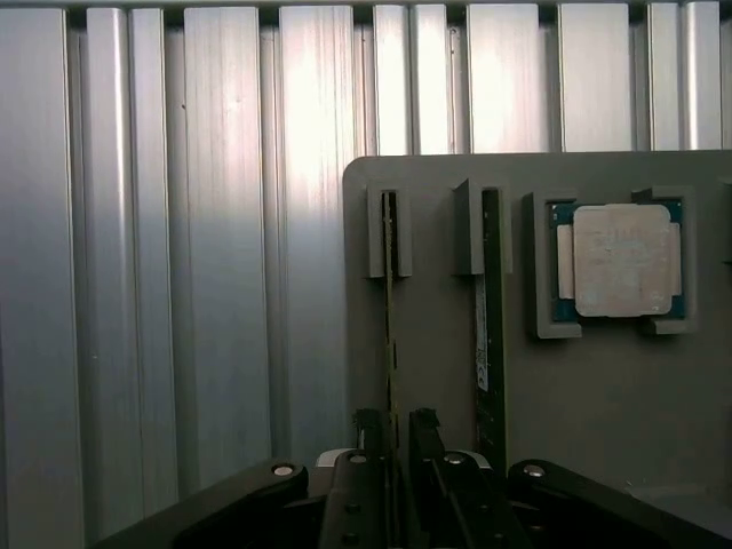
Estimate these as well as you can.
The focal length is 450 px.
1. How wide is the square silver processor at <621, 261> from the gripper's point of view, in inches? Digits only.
1.6
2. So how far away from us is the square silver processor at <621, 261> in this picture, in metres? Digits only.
0.171
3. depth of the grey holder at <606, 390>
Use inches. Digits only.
7.2
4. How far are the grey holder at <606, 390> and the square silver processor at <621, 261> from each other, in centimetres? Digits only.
5.4
